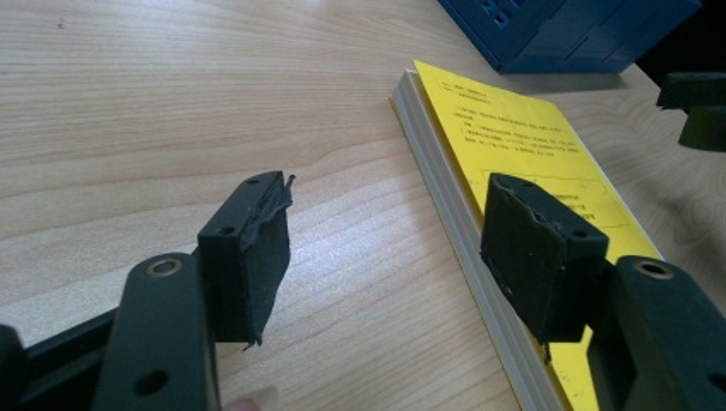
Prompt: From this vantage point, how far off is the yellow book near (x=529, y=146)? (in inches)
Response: 9 inches.

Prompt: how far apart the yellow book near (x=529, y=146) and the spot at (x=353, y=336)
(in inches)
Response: 6 inches.

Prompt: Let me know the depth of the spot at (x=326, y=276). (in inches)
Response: 6 inches.

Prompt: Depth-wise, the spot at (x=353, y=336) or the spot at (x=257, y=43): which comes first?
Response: The spot at (x=353, y=336).

